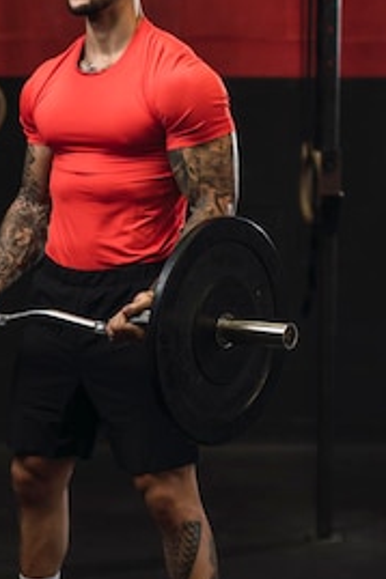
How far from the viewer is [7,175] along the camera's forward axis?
14.6 ft

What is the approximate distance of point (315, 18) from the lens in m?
4.27

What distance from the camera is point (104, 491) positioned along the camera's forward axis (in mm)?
4030

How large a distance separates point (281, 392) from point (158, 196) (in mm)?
2157

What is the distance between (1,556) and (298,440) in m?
1.35

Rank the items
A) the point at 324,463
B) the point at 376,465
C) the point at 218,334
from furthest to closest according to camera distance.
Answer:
the point at 376,465 → the point at 324,463 → the point at 218,334

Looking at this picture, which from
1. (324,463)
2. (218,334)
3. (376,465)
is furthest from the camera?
(376,465)

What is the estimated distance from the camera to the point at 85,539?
359 cm

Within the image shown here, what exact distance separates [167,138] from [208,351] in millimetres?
381

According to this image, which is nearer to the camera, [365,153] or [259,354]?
[259,354]

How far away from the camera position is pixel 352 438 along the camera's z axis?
14.9 feet

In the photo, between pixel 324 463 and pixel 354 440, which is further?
pixel 354 440

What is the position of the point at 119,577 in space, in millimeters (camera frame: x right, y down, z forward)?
(-168, 656, 3308)

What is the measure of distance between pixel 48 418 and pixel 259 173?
2137 mm

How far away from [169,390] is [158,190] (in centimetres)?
43

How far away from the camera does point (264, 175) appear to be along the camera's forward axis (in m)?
4.46

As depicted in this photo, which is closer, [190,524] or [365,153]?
[190,524]

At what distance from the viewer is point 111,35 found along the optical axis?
243 centimetres

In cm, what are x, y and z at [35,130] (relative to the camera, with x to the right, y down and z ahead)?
(-28, -29, 256)

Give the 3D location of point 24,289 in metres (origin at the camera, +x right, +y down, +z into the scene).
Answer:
(-0.51, 0.00, 4.37)

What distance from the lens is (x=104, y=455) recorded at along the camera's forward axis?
4398 millimetres

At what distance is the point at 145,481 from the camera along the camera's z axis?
2.39 meters

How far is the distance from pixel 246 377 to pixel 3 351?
227 cm
